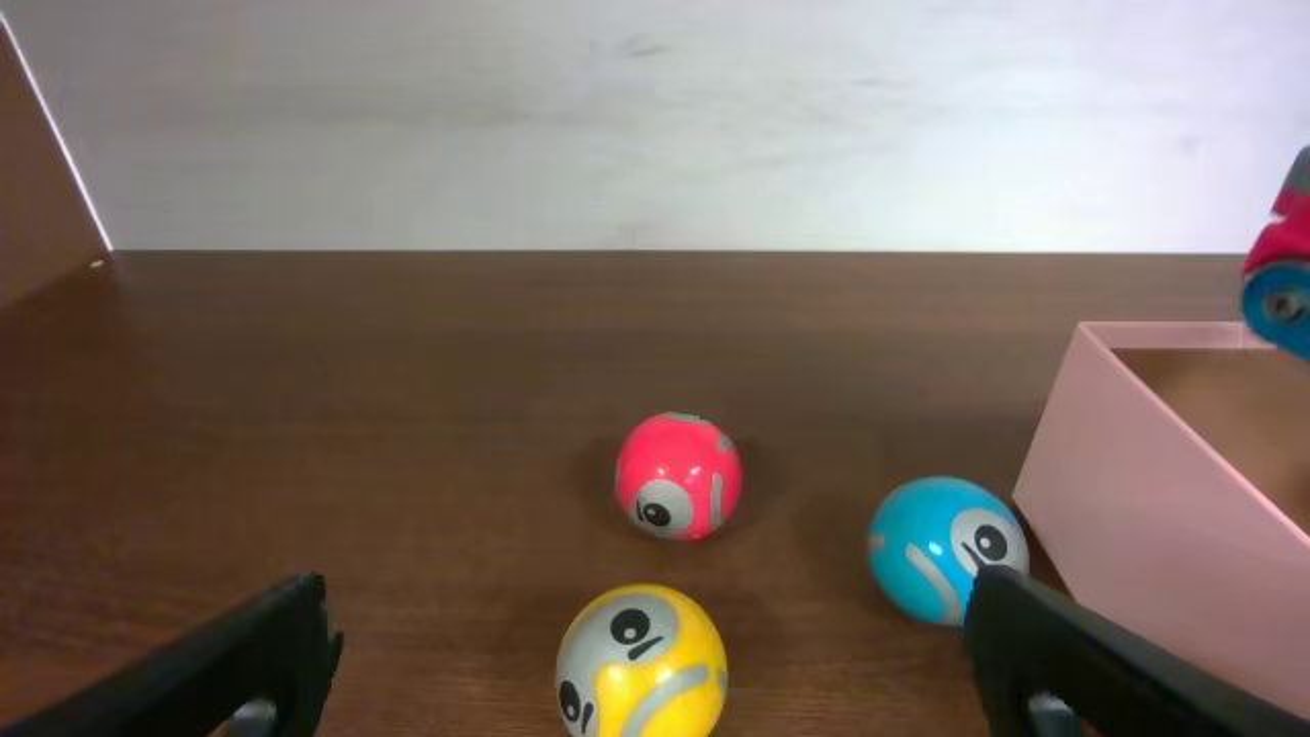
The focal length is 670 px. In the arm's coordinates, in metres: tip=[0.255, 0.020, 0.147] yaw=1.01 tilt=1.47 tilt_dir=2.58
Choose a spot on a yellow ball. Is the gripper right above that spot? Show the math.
Yellow ball: pixel (643, 658)
Spot straight below the gripper: below the image
Error right in the image: about -0.005 m
Error up in the image: about 0.062 m
Image right, in the arm's axes = (cos(yaw), sin(yaw)) = (cos(1.01), sin(1.01)) = (0.532, 0.847)
Image up, in the arm's axes = (-sin(yaw), cos(yaw)) = (-0.847, 0.532)
Move = error right * image right + error up * image up = -0.005 * (0.532, 0.847) + 0.062 * (-0.847, 0.532) = (-0.055, 0.029) m
New position = tip + move = (0.255, 0.020) + (-0.055, 0.029) = (0.200, 0.049) m
Length of the move = sqrt((-0.055)^2 + 0.029^2) = 0.062 m
Lined up (within 0.02 m)? 0.062 >= 0.02, so no
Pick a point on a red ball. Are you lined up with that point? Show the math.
Red ball: pixel (680, 463)
Spot straight below the gripper: below the image
Error right in the image: about 0.009 m
Error up in the image: about 0.162 m
Image right, in the arm's axes = (cos(yaw), sin(yaw)) = (cos(1.01), sin(1.01)) = (0.532, 0.847)
Image up, in the arm's axes = (-sin(yaw), cos(yaw)) = (-0.847, 0.532)
Move = error right * image right + error up * image up = 0.009 * (0.532, 0.847) + 0.162 * (-0.847, 0.532) = (-0.132, 0.094) m
New position = tip + move = (0.255, 0.020) + (-0.132, 0.094) = (0.123, 0.114) m
Length of the move = sqrt((-0.132)^2 + 0.094^2) = 0.162 m
Lined up (within 0.02 m)? 0.162 >= 0.02, so no
